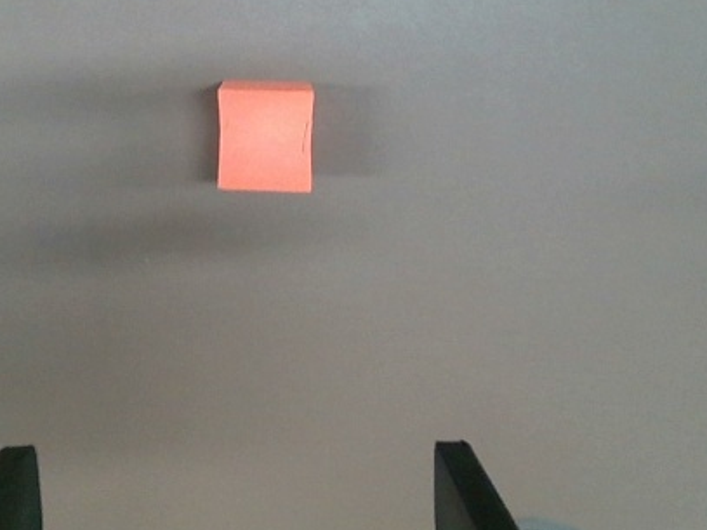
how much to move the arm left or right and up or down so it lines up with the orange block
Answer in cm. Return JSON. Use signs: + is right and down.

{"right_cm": 0.3, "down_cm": -8.8}

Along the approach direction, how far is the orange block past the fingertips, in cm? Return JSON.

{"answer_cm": 26.2}

